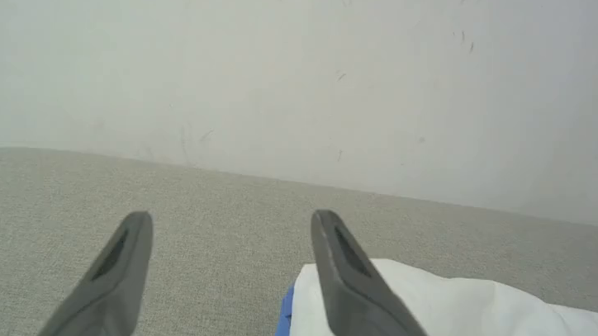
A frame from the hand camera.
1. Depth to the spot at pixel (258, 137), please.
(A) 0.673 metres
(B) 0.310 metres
(A) 0.673 metres
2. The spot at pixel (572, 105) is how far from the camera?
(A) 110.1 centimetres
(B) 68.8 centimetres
(B) 68.8 centimetres
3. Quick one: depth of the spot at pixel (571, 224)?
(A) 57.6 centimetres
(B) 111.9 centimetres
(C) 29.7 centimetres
(A) 57.6 centimetres
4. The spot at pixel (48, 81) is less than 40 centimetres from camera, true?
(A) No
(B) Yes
(A) No
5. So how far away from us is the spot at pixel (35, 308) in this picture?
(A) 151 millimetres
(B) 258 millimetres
(B) 258 millimetres
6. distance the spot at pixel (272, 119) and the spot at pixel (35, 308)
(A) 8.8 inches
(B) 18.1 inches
(B) 18.1 inches
